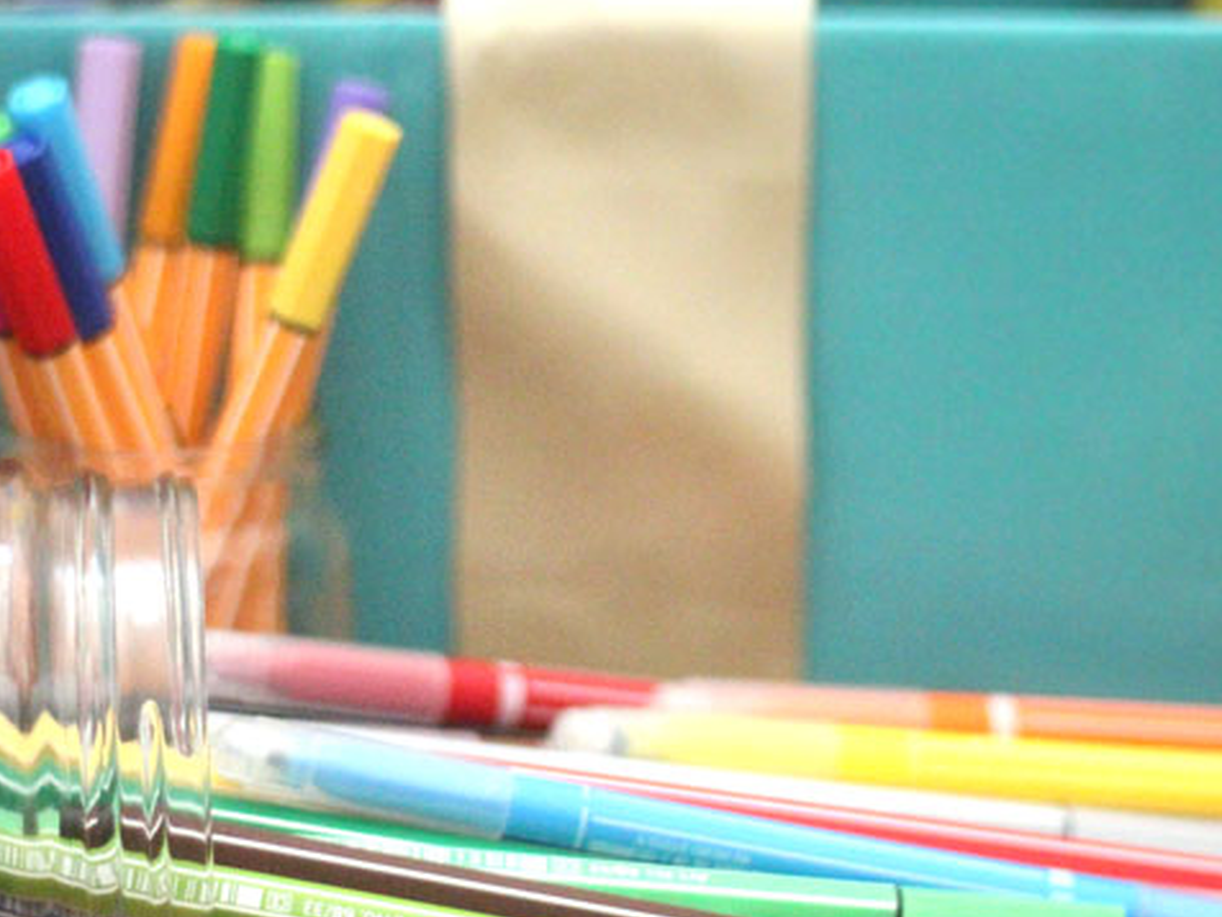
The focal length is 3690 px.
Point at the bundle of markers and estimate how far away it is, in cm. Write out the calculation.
Position in the image: (183, 286)
Edges: (116, 39), (240, 625)
Apparent size = √((240 − 116)² + (625 − 39)²) = 599 px
Physical size ≈ 8.3 cm
Distance from the camera = focal length × physical size / apparent size = 3690 × 8.3 / 599 = 51.1 cm
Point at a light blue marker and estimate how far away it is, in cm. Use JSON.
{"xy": [771, 848], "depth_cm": 47.5}
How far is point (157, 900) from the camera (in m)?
0.445
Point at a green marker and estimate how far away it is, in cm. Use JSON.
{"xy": [756, 890], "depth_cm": 46.6}
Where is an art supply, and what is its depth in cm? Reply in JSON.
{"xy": [1084, 856], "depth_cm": 48.8}
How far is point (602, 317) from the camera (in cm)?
52.4
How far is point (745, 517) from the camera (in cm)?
53.5
